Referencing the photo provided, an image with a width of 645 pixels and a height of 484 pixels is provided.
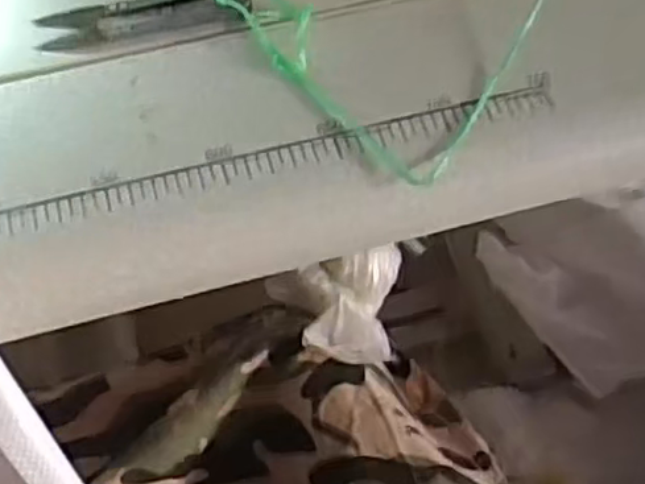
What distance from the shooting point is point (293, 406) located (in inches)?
20.17

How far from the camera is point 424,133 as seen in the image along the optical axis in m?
0.370

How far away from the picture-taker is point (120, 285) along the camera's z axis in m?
0.353

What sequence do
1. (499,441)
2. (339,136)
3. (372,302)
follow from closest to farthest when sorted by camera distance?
(339,136)
(372,302)
(499,441)

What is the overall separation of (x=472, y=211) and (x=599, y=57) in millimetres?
92

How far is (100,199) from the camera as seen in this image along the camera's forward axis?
0.348m

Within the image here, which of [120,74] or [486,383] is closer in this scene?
[120,74]

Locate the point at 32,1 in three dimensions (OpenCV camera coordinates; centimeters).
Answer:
(-13.6, -11.2, 39.0)

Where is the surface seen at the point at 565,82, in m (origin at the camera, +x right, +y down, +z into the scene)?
(0.107, -0.071, 0.381)

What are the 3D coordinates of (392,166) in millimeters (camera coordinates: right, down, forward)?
(29, -32, 362)

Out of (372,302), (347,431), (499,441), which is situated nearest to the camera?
(347,431)

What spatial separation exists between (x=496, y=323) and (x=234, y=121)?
59.4cm

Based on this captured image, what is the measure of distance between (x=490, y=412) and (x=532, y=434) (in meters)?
0.054

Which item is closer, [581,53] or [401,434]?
[581,53]

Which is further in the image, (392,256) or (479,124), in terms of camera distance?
(392,256)

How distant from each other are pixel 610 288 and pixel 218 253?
0.559 m

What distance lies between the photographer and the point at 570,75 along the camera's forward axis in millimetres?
382

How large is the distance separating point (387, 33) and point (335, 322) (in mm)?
204

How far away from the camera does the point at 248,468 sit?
1.672 feet

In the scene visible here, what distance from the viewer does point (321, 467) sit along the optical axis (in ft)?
1.614

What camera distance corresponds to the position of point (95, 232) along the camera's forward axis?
1.133 ft

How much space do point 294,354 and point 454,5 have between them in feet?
0.768

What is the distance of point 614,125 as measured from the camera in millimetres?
379
